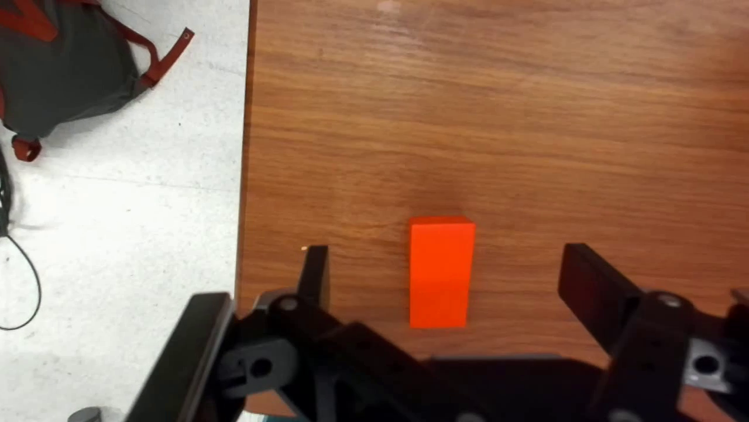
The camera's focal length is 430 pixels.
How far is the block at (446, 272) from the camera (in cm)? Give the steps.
Real size ≈ 3.0 cm
Endpoints: (409, 272), (470, 272)
Apparent size = 470 − 409 = 61 px
Depth = focal length × real size / apparent size = 430 × 3.0 / 61 = 21.1 cm
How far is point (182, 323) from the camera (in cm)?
10.4
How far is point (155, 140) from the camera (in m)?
0.97
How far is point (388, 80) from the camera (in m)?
0.23
